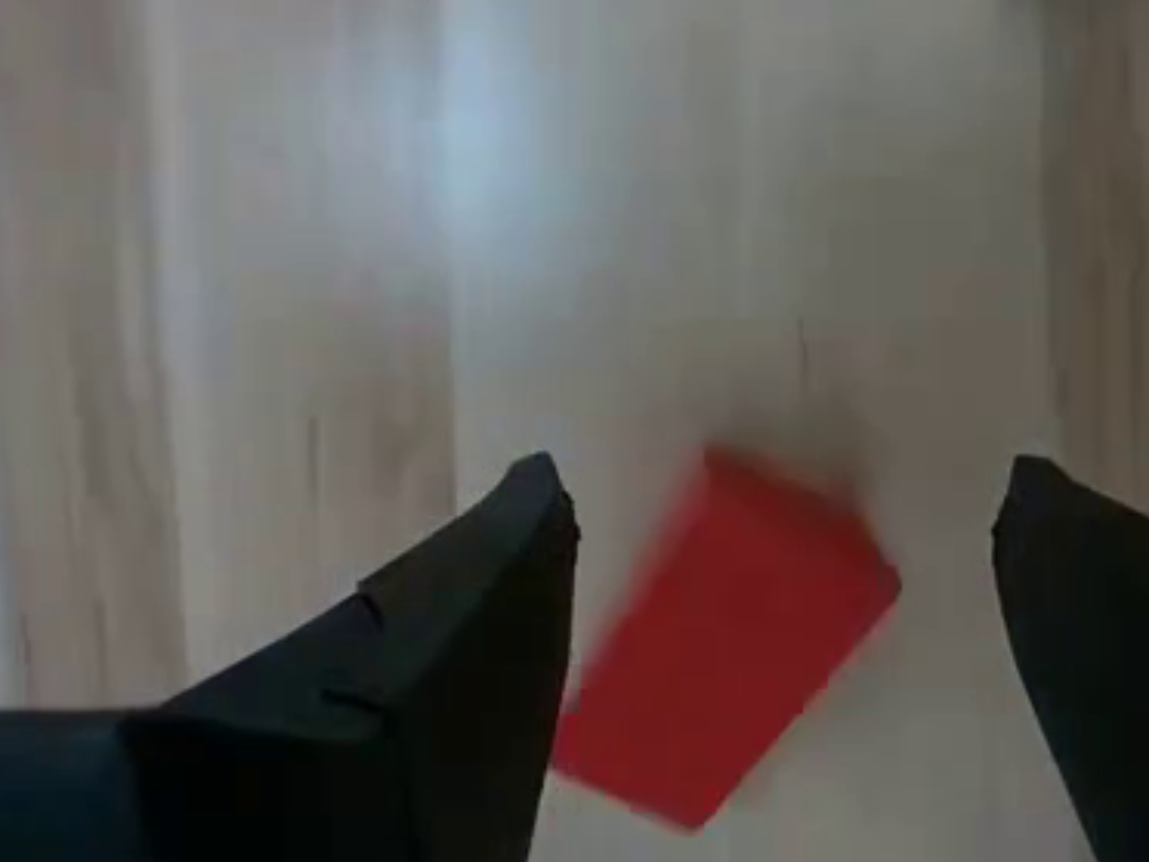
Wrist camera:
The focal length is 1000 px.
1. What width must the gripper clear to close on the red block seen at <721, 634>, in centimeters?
3.2
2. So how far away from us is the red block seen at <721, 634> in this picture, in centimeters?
14.3
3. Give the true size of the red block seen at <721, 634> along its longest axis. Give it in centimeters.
5.7
